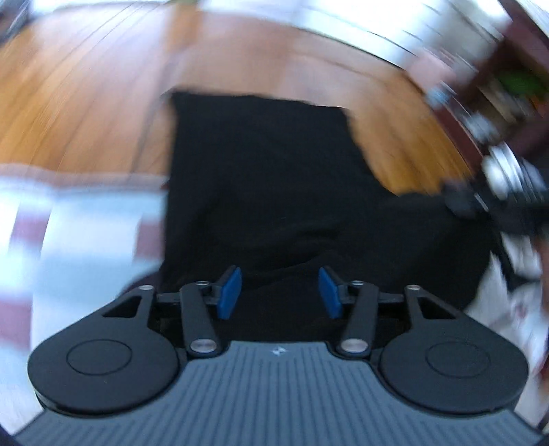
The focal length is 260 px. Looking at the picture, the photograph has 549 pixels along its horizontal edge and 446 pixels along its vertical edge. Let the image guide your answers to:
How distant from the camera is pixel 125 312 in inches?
3.02

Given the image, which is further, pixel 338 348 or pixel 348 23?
pixel 348 23

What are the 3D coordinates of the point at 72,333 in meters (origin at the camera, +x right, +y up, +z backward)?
(-0.061, -0.032, -0.053)

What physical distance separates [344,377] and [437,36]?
171.4 centimetres

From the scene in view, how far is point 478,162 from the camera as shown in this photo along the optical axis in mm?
759

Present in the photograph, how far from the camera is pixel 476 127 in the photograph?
84.4cm

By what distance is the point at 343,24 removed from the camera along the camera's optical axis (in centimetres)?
97.2

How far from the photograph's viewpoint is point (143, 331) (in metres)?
0.06

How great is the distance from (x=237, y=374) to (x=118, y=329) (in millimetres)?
39

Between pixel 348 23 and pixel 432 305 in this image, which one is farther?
pixel 348 23

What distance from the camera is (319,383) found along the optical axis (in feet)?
0.17

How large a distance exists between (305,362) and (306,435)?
0.02 m

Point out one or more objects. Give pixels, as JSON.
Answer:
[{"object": "garment", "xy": [267, 164]}]

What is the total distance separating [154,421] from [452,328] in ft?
0.27

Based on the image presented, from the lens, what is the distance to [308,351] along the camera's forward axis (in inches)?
2.40

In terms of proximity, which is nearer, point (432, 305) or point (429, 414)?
point (429, 414)

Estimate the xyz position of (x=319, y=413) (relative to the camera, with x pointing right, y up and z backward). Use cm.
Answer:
(0.9, -3.9, -4.2)

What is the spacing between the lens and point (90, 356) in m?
0.05
